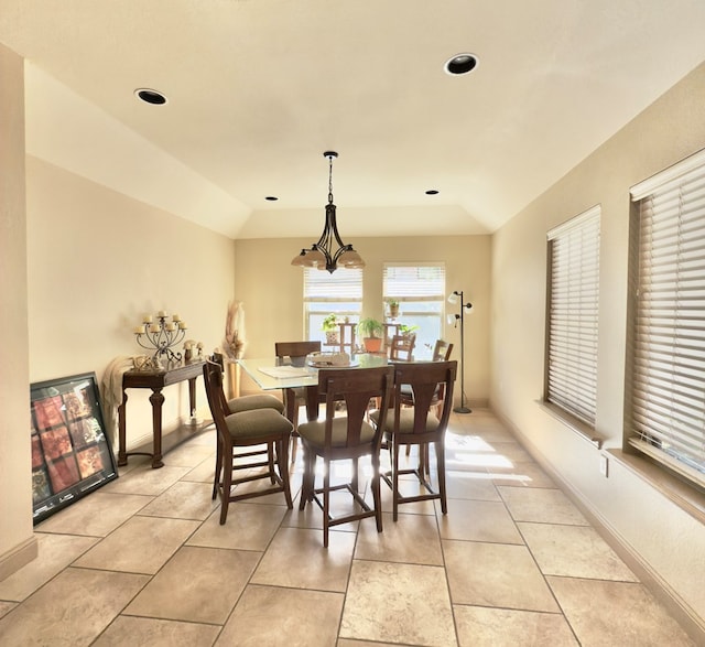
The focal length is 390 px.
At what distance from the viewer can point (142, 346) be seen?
3742 millimetres

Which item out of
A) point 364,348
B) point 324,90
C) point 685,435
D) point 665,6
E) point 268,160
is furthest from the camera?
point 364,348

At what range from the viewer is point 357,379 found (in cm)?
226

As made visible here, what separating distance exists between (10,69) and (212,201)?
2551 millimetres

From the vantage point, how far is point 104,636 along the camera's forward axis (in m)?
1.64

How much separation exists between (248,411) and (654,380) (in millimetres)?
2499

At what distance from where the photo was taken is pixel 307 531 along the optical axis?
95.0 inches

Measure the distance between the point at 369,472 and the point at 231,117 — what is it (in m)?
2.93

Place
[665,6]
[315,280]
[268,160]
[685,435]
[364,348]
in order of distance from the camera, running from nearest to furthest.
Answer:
[665,6] < [685,435] < [268,160] < [364,348] < [315,280]

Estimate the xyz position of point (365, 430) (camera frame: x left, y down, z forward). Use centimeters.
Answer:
(-8, 70, 255)

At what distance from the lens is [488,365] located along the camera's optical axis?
5465mm

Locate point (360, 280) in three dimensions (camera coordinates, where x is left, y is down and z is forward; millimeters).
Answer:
(-121, -629, 5723)

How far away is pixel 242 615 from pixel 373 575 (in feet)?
2.15

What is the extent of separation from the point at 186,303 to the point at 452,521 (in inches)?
141

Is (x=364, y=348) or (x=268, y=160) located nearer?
(x=268, y=160)

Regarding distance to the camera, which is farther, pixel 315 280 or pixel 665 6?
pixel 315 280

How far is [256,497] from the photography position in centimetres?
275

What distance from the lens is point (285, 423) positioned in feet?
8.87

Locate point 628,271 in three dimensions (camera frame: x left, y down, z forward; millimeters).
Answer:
(-1546, -290, 2189)

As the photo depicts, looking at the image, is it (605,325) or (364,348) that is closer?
(605,325)

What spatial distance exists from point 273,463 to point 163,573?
1133 millimetres

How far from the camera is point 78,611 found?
5.82ft

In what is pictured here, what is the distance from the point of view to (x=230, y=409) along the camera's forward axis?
3049 mm
